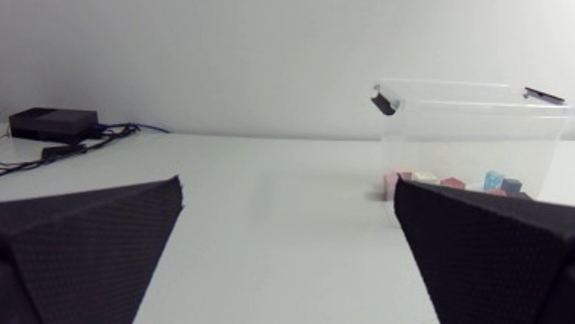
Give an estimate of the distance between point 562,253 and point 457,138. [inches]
around 14.9 in
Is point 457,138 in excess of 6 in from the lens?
yep
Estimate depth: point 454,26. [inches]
around 27.6 in
